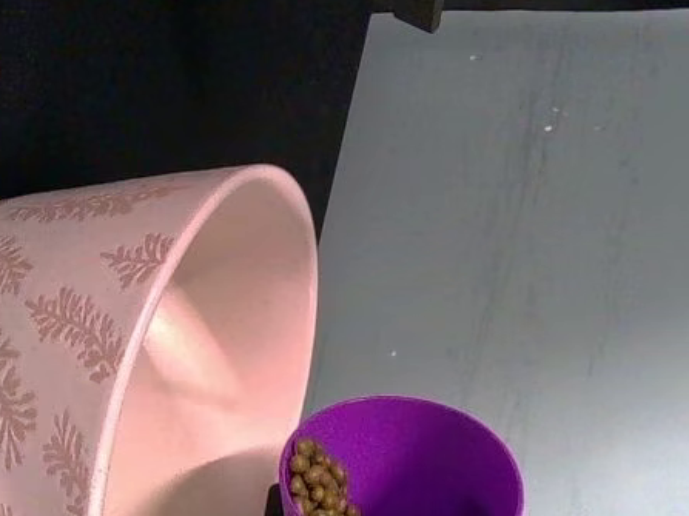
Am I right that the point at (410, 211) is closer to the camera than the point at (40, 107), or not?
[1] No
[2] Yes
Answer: 1
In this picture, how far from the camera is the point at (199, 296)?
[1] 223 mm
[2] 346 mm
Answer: 1
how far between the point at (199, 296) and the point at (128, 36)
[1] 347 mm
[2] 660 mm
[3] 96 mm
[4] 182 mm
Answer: 3
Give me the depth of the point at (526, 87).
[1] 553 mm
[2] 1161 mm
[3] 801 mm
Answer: 3
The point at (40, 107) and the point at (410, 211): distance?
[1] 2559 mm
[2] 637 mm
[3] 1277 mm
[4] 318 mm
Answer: 2
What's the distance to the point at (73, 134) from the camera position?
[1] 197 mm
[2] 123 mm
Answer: 1
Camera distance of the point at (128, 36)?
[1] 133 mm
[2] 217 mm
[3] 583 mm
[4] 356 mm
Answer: 2
